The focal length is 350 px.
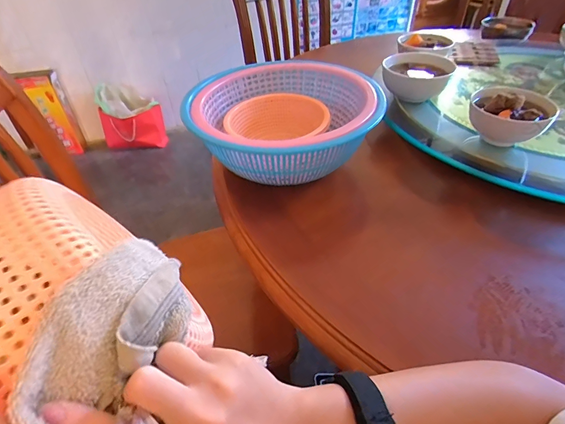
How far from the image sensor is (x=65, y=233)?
20.4 cm

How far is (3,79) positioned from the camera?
620 millimetres

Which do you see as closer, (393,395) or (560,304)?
(393,395)

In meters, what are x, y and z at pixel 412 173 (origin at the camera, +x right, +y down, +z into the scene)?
(0.233, -0.068, 0.626)

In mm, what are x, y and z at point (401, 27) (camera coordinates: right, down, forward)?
(758, -1176, 2235)

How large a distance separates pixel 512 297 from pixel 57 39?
2.298 m

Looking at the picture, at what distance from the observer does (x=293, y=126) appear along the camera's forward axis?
622 mm

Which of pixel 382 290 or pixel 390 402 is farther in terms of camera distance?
pixel 382 290

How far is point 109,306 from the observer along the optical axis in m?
0.190

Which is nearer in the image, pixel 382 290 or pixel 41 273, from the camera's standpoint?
pixel 41 273

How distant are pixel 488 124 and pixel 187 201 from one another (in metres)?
1.535

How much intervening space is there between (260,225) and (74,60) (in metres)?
2.010

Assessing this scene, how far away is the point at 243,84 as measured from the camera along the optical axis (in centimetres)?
64.0

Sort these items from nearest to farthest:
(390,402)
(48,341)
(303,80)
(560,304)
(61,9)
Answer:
1. (48,341)
2. (390,402)
3. (560,304)
4. (303,80)
5. (61,9)

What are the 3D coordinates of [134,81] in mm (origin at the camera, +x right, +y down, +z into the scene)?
(-867, -768, 2059)

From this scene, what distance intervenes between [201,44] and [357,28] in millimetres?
967

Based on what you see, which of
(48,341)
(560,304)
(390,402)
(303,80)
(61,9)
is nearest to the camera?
(48,341)

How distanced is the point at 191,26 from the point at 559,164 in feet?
6.329

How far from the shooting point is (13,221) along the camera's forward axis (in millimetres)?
202

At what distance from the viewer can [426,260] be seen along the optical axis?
0.431m

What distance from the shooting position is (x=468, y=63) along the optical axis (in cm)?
80.7

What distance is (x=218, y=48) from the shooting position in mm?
2012

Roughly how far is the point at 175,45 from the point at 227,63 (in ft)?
0.987
